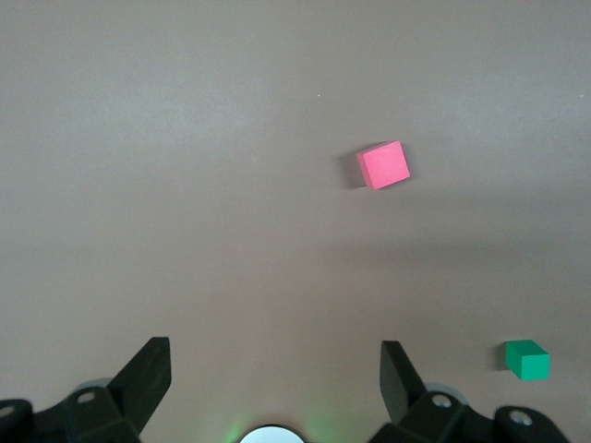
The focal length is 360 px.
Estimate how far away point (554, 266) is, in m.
0.650
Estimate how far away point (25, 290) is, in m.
0.657
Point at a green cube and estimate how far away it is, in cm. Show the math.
Location: (526, 359)
Edges: (527, 340), (527, 379)
Size in pixels = 379 − 340 = 39 px
Physical size ≈ 7.1 cm
Distance from the camera = focal length × physical size / size in pixels = 360 × 7.1 / 39 = 65.5 cm
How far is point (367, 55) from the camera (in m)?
0.572
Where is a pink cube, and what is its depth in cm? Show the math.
Location: (382, 161)
Edges: (377, 146), (390, 183)
Size in pixels = √((390 − 377)² + (183 − 146)²) = 39 px
Physical size ≈ 6.1 cm
Distance from the camera = focal length × physical size / size in pixels = 360 × 6.1 / 39 = 56.3 cm
